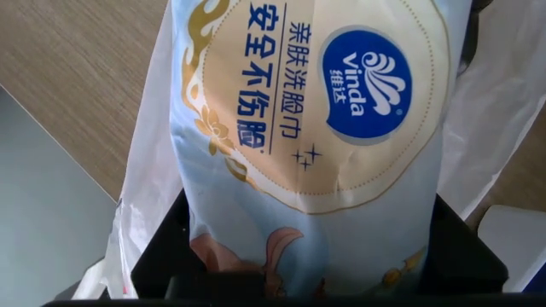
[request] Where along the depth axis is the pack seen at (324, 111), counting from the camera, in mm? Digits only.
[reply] 63
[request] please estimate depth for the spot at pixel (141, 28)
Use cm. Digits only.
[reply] 22.0
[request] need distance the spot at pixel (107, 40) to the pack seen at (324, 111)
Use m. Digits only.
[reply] 0.228
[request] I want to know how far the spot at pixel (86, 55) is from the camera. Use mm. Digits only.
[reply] 223
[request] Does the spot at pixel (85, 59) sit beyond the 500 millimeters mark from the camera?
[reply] Nope.
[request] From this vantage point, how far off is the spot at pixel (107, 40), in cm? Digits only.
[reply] 22.1
